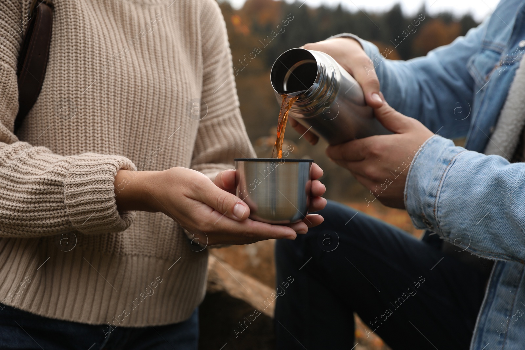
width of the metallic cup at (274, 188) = 7.6 centimeters.
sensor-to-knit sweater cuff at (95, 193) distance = 50.9 centimeters.
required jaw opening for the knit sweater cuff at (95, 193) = 8.1 centimeters.
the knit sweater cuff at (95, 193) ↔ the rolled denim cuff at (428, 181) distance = 36.6 centimeters.
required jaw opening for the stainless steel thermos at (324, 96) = 8.0 centimeters.
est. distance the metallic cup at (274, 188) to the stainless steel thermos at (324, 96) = 14.3 centimeters.
